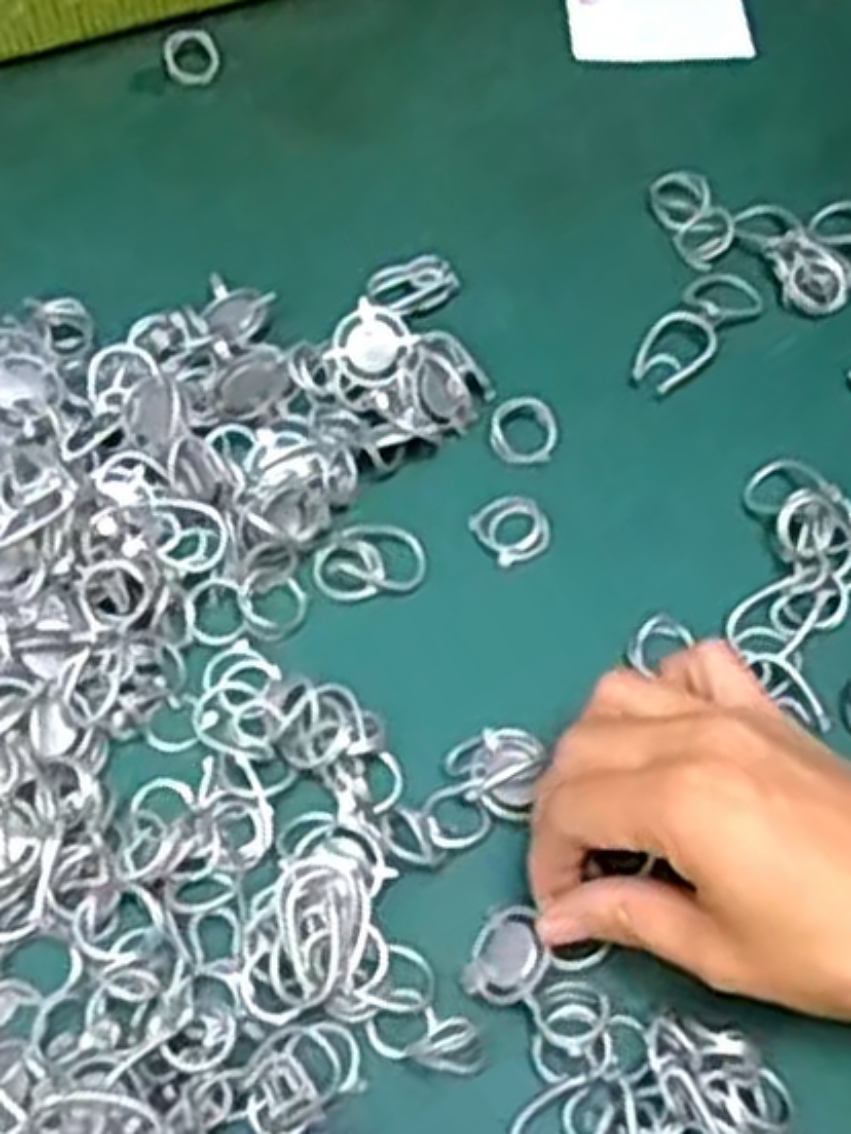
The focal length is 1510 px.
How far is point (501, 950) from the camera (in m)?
0.409
